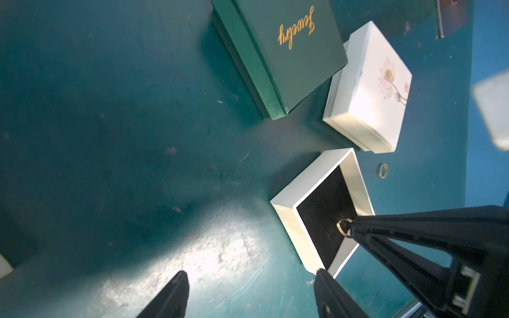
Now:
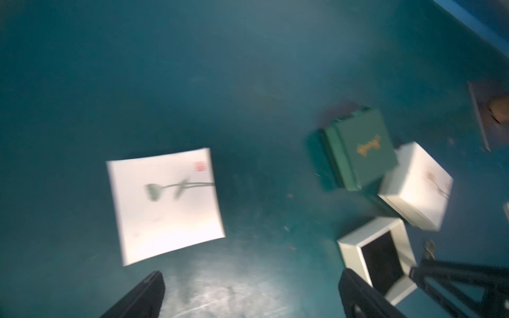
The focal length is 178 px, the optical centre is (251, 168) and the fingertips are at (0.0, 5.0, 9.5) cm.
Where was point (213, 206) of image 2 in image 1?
out of view
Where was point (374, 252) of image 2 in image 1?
[318, 202]
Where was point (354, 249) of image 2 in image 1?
[290, 211]
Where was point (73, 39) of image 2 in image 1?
out of view
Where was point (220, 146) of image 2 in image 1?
out of view
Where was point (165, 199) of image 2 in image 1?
out of view
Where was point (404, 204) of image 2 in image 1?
[356, 124]
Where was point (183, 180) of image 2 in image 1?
out of view
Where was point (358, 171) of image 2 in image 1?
[282, 80]
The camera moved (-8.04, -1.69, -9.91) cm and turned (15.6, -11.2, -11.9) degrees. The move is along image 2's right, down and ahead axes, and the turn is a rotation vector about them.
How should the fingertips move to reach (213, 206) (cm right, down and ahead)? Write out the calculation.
Same point in image 1: out of view, so can't triangulate
Estimated depth ≈ 19.7 cm
Right of the camera ≈ -4.2 cm
Down from the camera ≈ 3.8 cm
From the fingertips = (right, down, depth) - fingertips = (-4.2, 3.8, 19.7) - (0.0, 5.0, 9.5) = (-4.2, -1.2, 10.2) cm
Between the fingers? no
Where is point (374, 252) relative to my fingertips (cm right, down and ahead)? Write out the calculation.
Same point in image 1: (318, 202)
Lens distortion: small, but non-square pixels can throw off triangulation
Estimated depth ≈ 24.1 cm
Right of the camera ≈ 16.7 cm
Down from the camera ≈ 10.5 cm
From the fingertips = (right, down, depth) - fingertips = (16.7, 10.5, 24.1) - (0.0, 5.0, 9.5) = (16.7, 5.5, 14.6) cm
Between the fingers? no
